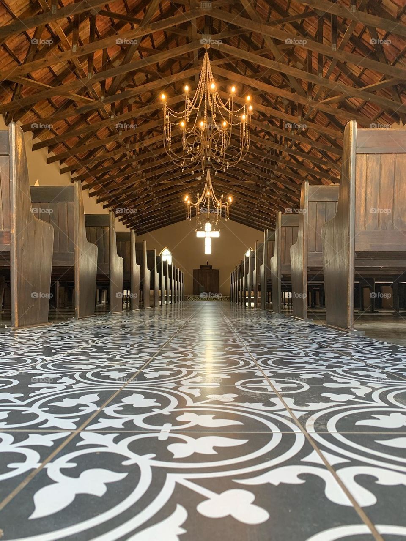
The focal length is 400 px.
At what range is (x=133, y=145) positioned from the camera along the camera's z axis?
11492mm

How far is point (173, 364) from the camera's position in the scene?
1.37 metres

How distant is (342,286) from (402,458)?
1.90 meters

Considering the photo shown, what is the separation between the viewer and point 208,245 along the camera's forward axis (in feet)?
64.0

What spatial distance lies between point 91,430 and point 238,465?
0.28 metres

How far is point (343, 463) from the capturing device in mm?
562

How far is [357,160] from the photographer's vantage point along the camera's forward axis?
90.5 inches

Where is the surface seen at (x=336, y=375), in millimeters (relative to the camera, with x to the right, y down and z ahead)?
(395, 310, 1188)

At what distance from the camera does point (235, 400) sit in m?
0.89

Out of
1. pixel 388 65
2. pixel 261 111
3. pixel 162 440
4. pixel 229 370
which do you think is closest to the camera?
pixel 162 440

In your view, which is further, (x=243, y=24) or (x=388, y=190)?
(x=243, y=24)

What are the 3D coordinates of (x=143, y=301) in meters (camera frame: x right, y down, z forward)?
(-1.05, 0.55, 7.05)

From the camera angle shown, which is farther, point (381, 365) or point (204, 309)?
point (204, 309)

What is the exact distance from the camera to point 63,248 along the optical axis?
3.62 meters

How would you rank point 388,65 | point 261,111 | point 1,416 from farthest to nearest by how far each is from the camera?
point 261,111 → point 388,65 → point 1,416

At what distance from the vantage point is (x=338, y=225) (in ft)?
8.12

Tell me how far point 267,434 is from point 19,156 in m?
2.49

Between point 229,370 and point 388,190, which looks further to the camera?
point 388,190

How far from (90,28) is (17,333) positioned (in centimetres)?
618

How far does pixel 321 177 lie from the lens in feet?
37.3

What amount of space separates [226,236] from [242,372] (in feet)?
69.2

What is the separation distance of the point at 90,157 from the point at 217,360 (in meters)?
11.5

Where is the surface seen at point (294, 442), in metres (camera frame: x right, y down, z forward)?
(0.15, 0.27, 0.64)
